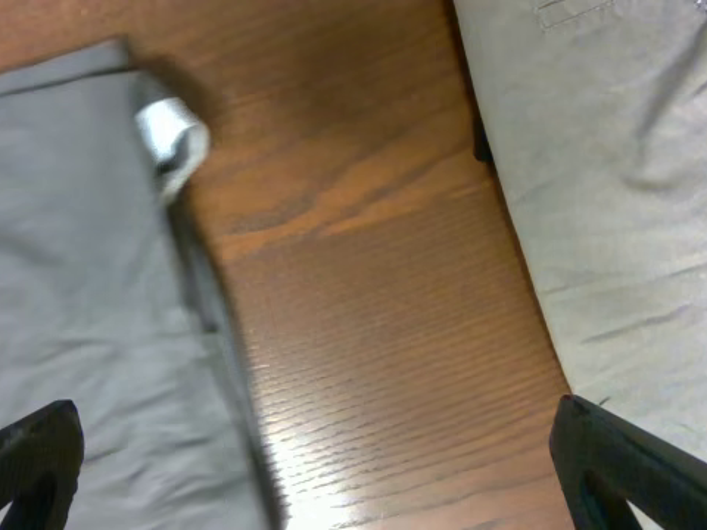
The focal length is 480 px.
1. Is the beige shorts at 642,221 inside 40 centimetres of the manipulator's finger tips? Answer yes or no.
yes
